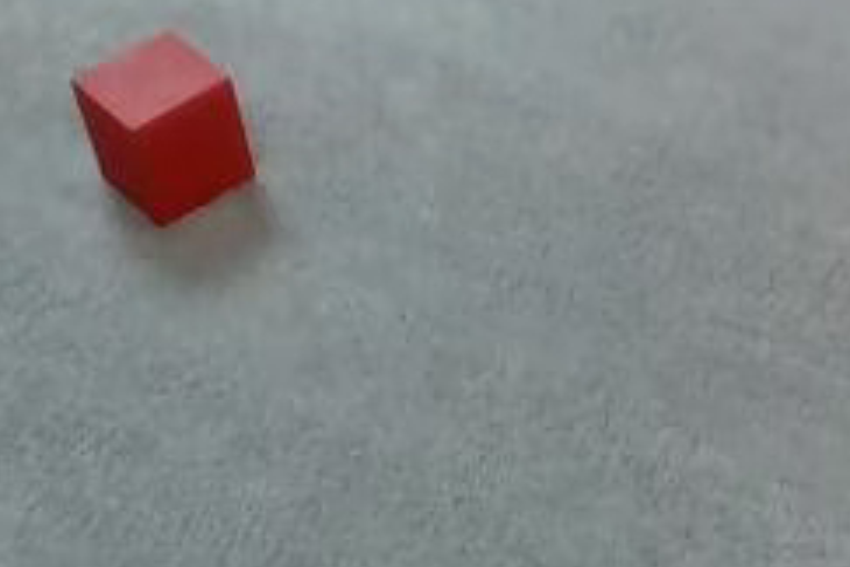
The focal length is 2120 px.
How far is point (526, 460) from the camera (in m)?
0.609
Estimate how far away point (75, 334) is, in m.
0.668
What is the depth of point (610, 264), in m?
0.658
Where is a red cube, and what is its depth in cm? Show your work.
Pixel: (166, 120)
Edge pixels: (127, 47), (205, 203)
Apparent size = sqrt((205 - 127)^2 + (203 - 47)^2) = 174 px
Physical size ≈ 5.6 cm
Distance from the camera = focal length * physical size / apparent size = 2120 * 5.6 / 174 = 68.2 cm
